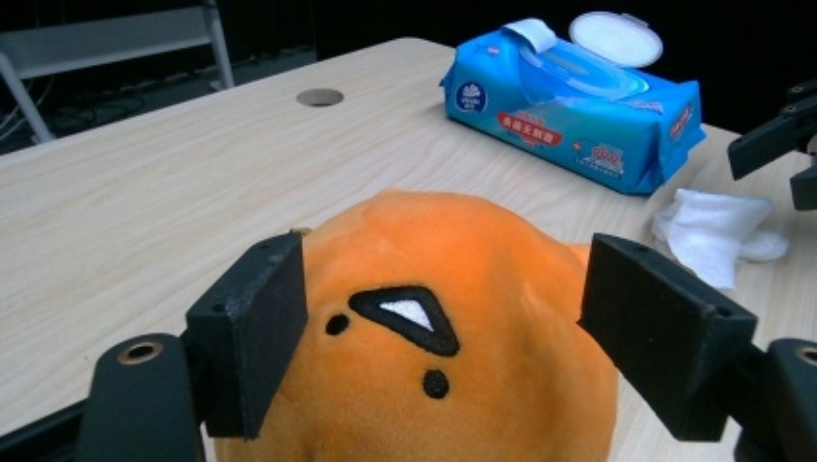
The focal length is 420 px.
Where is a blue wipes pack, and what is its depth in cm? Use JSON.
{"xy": [559, 97], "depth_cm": 32.9}
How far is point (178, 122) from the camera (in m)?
0.387
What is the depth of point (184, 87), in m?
2.072
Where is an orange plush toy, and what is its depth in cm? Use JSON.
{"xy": [449, 370], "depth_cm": 9.3}
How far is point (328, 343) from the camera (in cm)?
8.3
